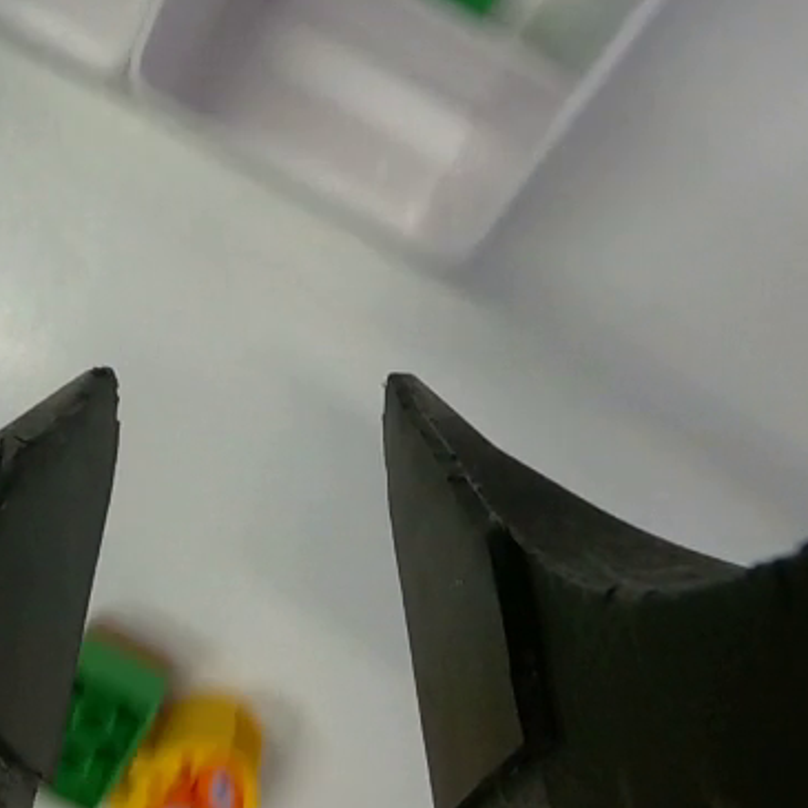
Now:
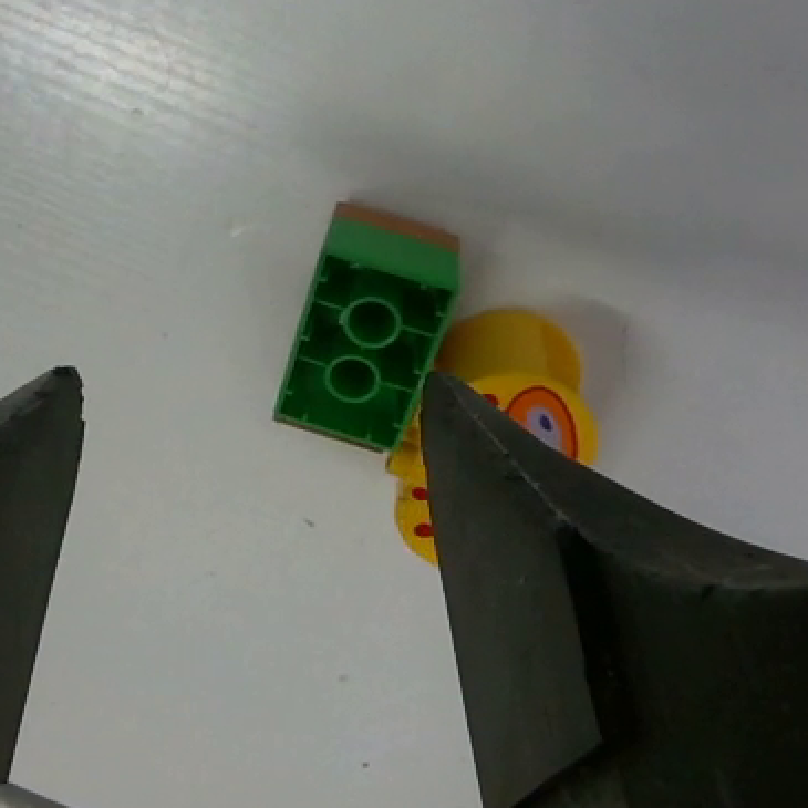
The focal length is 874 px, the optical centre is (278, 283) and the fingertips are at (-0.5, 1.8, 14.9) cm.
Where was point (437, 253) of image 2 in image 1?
[151, 673]
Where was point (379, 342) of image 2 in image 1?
[97, 737]
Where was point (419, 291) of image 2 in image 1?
[130, 704]
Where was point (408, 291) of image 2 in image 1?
[122, 704]
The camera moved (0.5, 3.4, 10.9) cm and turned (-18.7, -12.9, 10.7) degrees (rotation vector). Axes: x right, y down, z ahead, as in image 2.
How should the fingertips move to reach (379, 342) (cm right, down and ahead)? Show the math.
Same point in image 1: (97, 737)
Lens distortion: too large to triangulate
Depth ≈ 19.6 cm
Right of the camera = (x - centre x) · depth / focal length = (379 - 278) · 19.6 / 874 = 2.3 cm
Down from the camera = (y - centre y) · depth / focal length = (342 - 283) · 19.6 / 874 = 1.3 cm
Offset = (right, down, depth) - fingertips = (2.3, 1.3, 19.6) - (-0.5, 1.8, 14.9) = (2.8, -0.5, 4.7) cm
Is that point where the fingertips would close? no
